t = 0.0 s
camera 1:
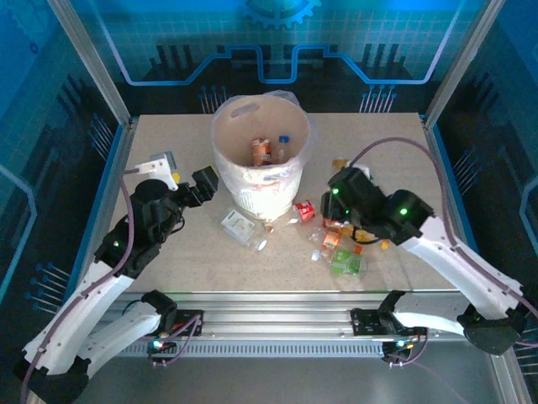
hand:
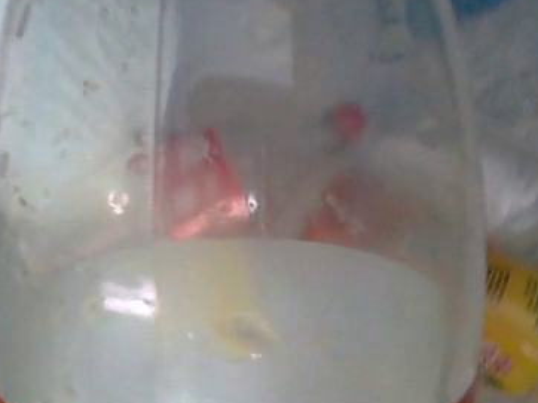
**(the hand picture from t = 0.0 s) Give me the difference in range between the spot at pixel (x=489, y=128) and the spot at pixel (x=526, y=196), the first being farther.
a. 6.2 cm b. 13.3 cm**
a

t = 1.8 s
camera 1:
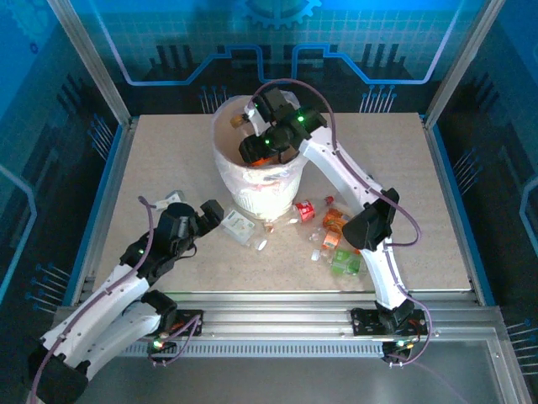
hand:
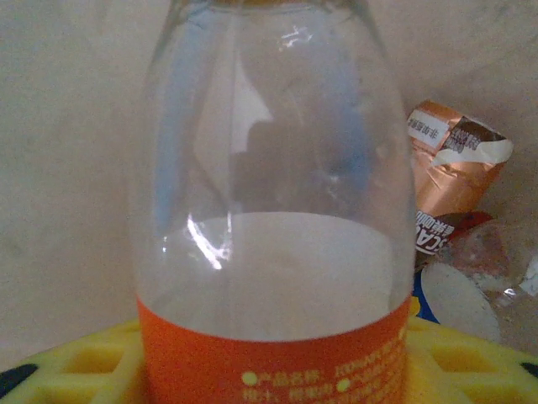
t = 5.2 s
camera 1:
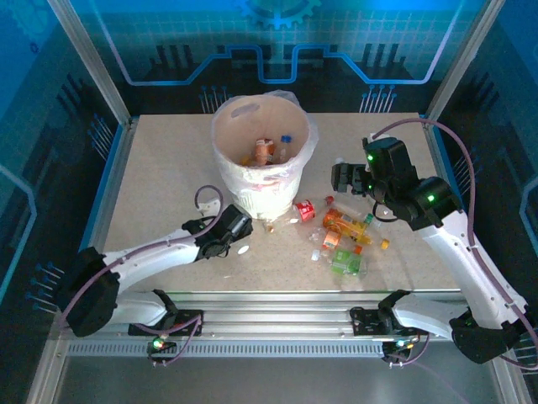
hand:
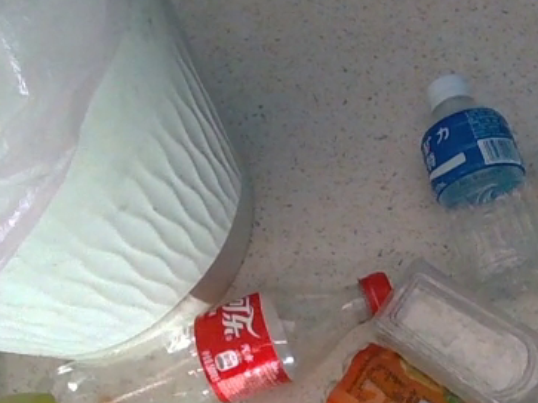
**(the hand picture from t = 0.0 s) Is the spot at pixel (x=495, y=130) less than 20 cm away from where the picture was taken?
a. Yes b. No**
b

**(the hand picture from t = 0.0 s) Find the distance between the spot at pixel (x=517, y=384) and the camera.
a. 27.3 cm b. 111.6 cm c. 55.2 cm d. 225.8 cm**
a

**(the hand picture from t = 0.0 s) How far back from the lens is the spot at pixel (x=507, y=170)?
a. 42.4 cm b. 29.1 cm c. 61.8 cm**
b

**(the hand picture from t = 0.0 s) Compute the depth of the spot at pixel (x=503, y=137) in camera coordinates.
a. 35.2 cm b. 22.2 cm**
a

